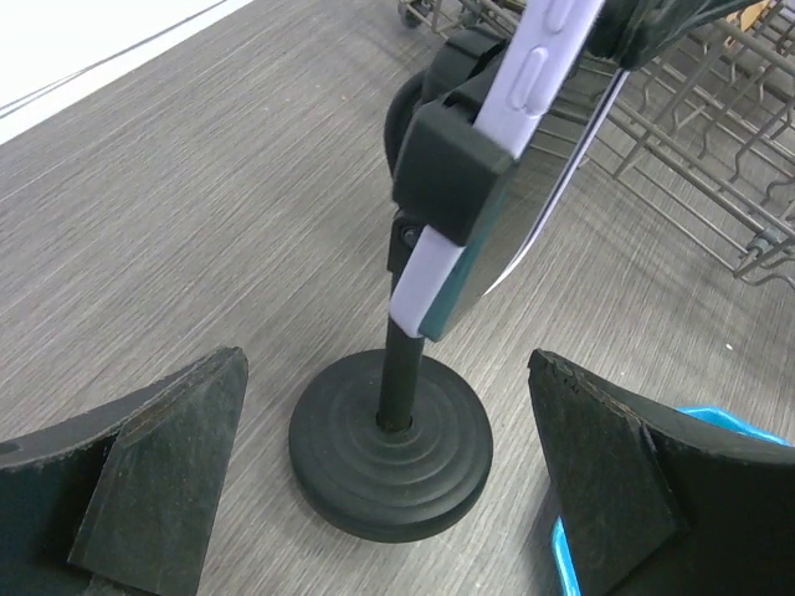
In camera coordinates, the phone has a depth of 0.088m.
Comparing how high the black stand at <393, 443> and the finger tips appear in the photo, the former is lower.
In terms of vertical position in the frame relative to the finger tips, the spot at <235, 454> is further down.
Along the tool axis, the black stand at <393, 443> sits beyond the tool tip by 0.022m.
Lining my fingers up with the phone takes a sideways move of 0.031m to the right.
